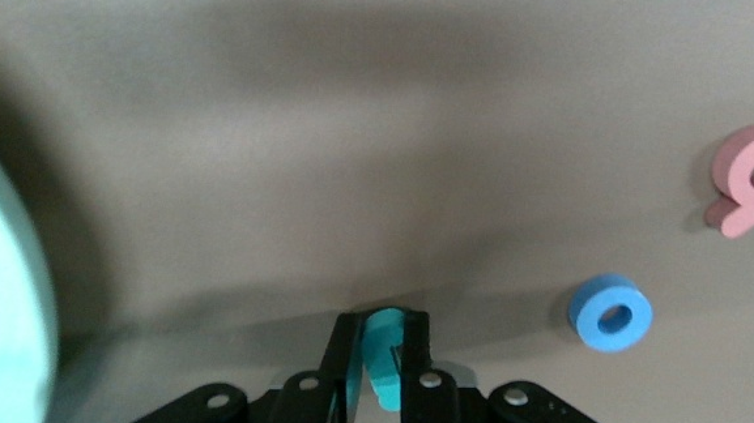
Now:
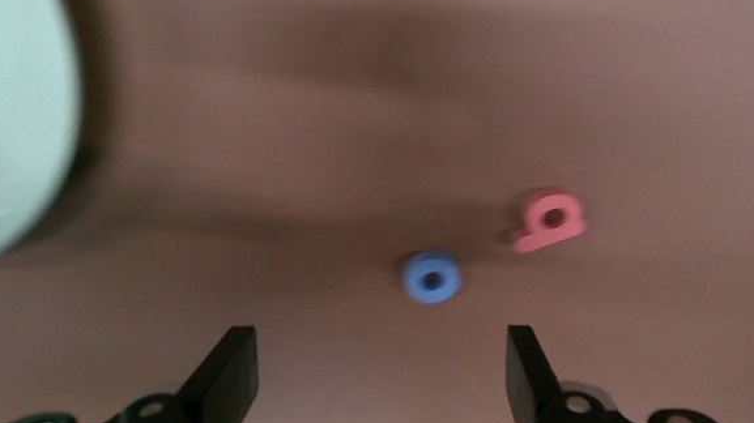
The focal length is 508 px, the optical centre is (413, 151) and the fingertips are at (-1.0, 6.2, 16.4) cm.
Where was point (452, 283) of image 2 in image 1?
[646, 312]
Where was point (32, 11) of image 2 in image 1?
out of view
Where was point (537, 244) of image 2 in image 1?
out of view
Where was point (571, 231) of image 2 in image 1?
out of view
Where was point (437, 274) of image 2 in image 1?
[619, 305]
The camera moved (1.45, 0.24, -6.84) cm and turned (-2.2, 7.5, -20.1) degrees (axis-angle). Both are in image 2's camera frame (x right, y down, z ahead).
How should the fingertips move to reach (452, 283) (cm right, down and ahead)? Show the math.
Match in image 1: (646, 312)
Lens distortion: small
Corrected for the turn = (646, 312) rotated by (2.2, -7.5, 20.1) degrees = (507, 340)
Shift in y = 340 - 283 = 57 px
Pixels from centre = 340 - 151 = 189 px
Depth = (focal length * move down - pixels from centre * move ahead) / shift = (508 * 0.24 - 189 * (-6.84)) / 57 = (121.92 - (-1292.76)) / 57 = 1414.68 / 57 = 24.8 cm
Right of the camera = (x - centre x) * depth / focal length = (452 - 413) * 24.8 / 508 = 1.9 cm
Down from the camera = (y - centre y) * depth / focal length = (283 - 151) * 24.8 / 508 = 6.4 cm
Offset = (right, down, depth) - fingertips = (1.9, 6.4, 24.8) - (-1.0, 6.2, 16.4) = (2.9, 0.2, 8.4) cm
Between the fingers? no
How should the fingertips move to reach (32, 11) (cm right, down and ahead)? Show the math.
Match in image 1: out of view, so can't triangulate
Depth: about 17.1 cm
Right of the camera: about -13.0 cm
Down from the camera: about -4.8 cm
Offset = (right, down, depth) - fingertips = (-13.0, -4.8, 17.1) - (-1.0, 6.2, 16.4) = (-12.0, -11.0, 0.7) cm
Between the fingers? no
